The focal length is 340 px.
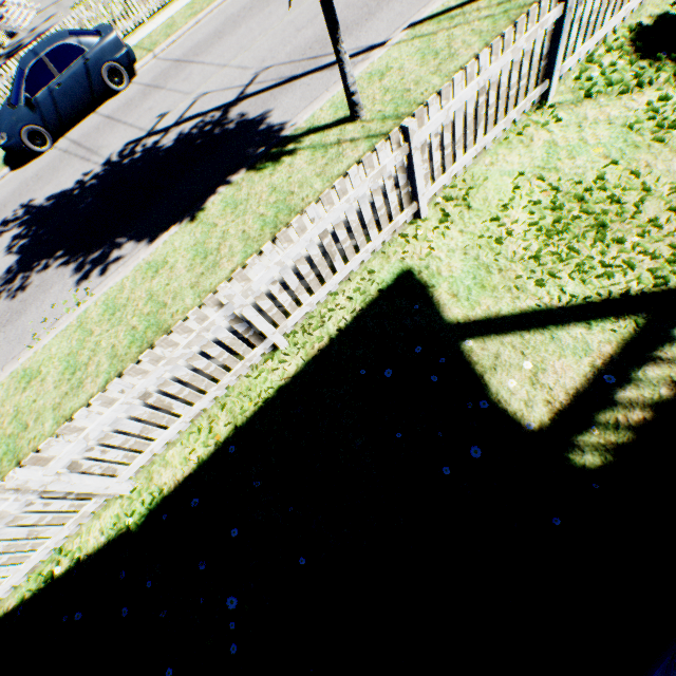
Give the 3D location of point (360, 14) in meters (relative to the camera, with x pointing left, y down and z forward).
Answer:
(-0.52, -7.47, 7.80)

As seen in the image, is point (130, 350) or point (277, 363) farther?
point (130, 350)

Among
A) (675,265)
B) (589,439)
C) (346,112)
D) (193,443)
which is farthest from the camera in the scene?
(346,112)

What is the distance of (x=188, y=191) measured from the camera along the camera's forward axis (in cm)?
674

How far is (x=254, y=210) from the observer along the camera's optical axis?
559cm

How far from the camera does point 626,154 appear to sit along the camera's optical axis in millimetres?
3967

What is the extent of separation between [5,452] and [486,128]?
805 centimetres

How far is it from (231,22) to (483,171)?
10.7 meters

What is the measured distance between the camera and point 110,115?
10062mm

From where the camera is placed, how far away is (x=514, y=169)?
439 cm

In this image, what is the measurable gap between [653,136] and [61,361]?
28.6ft

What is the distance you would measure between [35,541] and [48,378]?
2.64 m

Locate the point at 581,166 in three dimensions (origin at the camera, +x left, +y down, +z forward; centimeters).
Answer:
(-295, -208, 409)

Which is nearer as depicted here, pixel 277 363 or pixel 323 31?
pixel 277 363

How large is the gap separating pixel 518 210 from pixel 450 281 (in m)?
1.24

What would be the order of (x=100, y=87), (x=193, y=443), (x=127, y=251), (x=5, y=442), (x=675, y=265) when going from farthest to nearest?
(x=100, y=87)
(x=127, y=251)
(x=5, y=442)
(x=193, y=443)
(x=675, y=265)

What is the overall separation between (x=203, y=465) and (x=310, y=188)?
4.27 metres

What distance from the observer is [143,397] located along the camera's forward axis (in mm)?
3436

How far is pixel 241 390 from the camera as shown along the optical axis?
4215 mm

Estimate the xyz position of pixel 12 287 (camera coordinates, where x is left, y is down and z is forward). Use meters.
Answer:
(7.00, -1.08, 7.26)

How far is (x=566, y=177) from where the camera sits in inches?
161

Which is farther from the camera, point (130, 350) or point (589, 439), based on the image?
point (130, 350)

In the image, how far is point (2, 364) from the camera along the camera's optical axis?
20.1 ft
